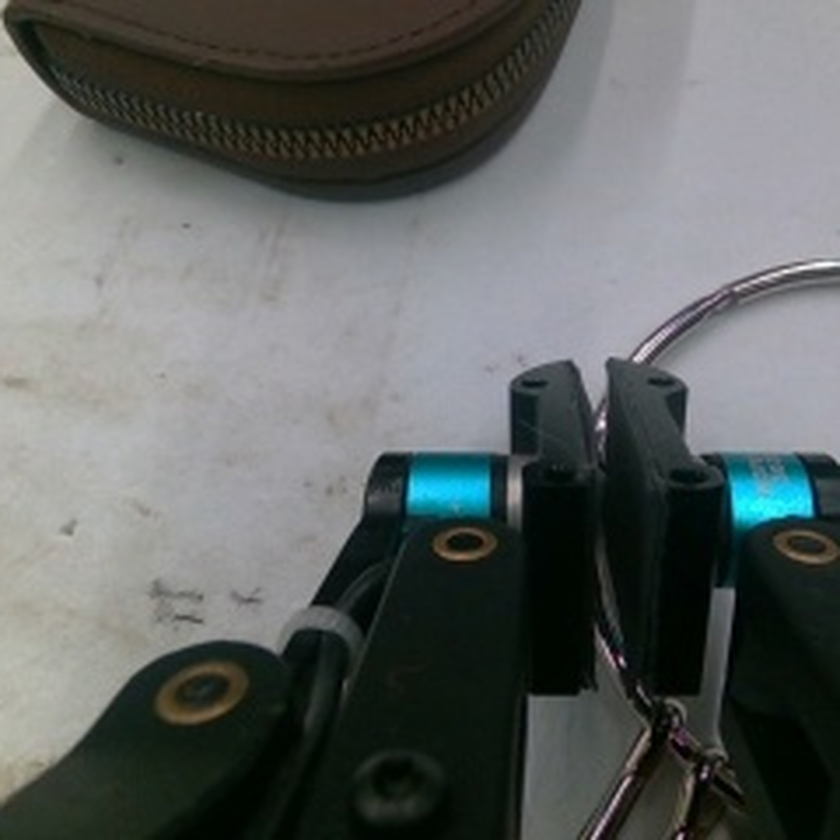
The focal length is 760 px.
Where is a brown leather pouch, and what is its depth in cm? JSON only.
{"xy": [341, 96], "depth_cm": 11.2}
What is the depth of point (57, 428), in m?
0.117
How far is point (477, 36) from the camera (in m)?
0.113
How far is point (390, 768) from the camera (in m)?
0.047
